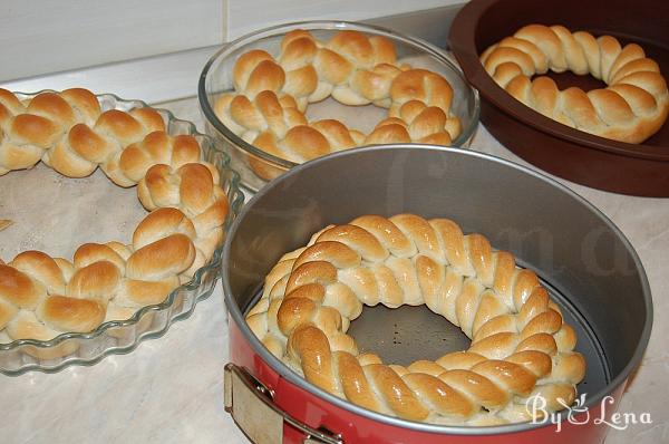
Question: Determine the length of the metal pan bottom. Tell me briefly.
Answer: That's around 9.0 inches.

Question: What's the physical length of the golden brown braided bread at pixel (440,285)? Tell me briefly.
Answer: Around 7.9 inches, longest side.

Question: Give me a length estimate for the clear glass baking dish at pixel (320,30). Tell me briefly.
Answer: Roughly 7.6 inches.

